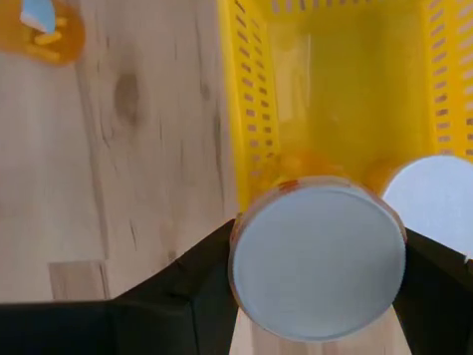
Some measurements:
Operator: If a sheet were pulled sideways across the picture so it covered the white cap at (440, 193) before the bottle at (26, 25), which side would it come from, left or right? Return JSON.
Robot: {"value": "right"}
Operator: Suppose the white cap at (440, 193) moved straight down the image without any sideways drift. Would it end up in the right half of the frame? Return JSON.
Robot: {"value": "yes"}
